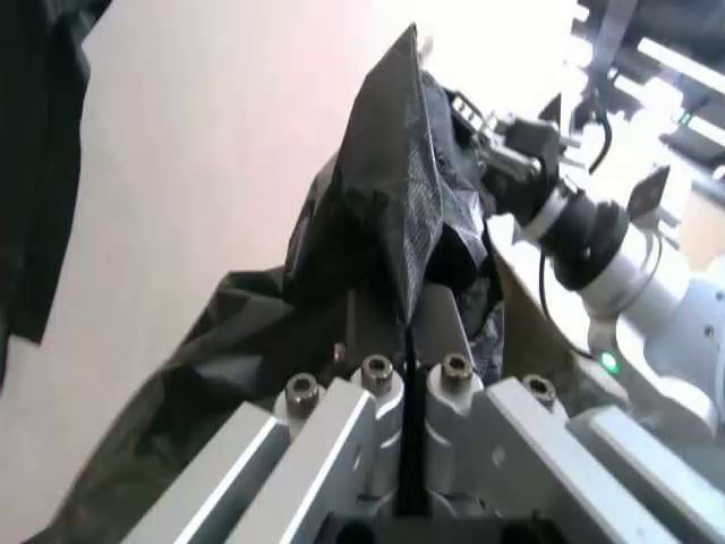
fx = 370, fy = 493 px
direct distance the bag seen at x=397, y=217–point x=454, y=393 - 4.7 cm.
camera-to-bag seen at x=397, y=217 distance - 11.8 cm.
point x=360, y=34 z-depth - 69.6 cm.
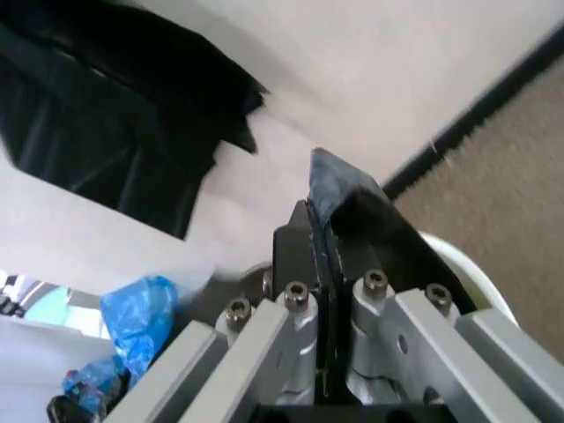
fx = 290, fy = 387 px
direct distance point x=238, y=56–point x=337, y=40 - 14.9 cm.
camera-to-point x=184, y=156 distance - 47.5 cm.
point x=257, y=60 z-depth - 42.7 cm.
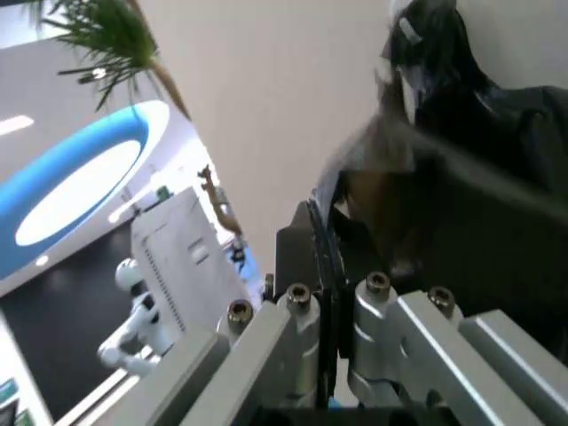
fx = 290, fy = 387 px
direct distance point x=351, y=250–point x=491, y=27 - 21.9 cm.
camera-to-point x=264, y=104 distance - 48.5 cm.
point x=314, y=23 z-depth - 35.3 cm.
